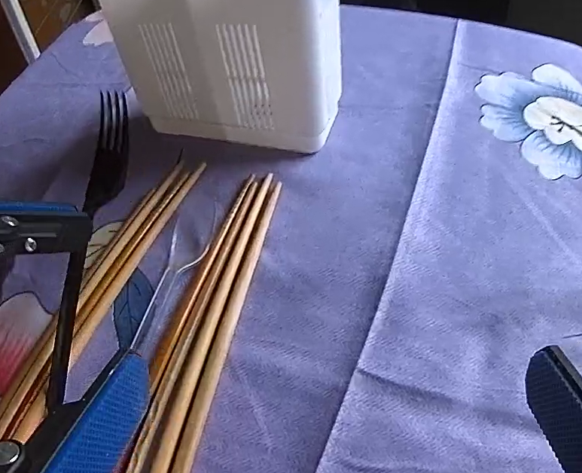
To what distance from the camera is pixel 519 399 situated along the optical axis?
19.8cm

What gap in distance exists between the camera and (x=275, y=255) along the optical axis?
265 mm

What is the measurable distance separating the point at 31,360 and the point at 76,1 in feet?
5.70

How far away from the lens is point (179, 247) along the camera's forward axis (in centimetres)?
27.6

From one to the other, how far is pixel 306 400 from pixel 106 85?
1.102ft

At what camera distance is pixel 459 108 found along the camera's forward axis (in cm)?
31.9

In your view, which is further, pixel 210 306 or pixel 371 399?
pixel 210 306

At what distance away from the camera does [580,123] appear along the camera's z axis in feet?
0.98

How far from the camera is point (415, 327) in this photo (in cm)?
22.8

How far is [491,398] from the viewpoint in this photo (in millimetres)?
200

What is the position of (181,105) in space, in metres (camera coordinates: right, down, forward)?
(-0.073, -0.086, 0.294)

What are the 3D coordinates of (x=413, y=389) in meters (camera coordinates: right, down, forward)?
(0.058, 0.074, 0.210)

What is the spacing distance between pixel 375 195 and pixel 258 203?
7.2 centimetres

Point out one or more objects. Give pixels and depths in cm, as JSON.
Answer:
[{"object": "chopsticks", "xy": [192, 327], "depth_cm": 24.1}]

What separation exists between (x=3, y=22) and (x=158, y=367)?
136.4 centimetres

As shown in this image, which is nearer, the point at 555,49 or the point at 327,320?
the point at 327,320

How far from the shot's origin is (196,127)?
0.31 meters

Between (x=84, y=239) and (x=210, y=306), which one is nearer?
(x=84, y=239)
